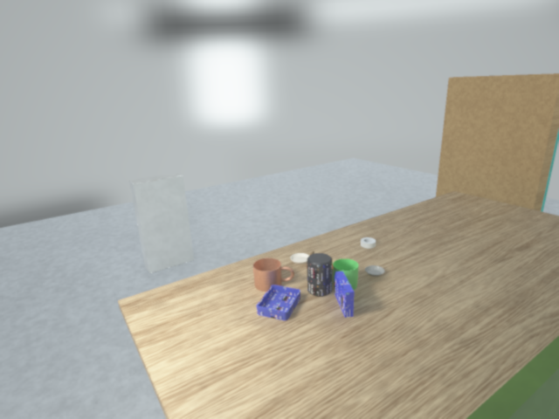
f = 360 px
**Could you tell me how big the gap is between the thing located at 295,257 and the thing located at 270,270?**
10.9 cm

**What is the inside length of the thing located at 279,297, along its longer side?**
11.0 cm

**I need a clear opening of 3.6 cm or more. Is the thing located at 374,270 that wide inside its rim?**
Yes

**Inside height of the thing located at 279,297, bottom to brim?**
2.2 cm

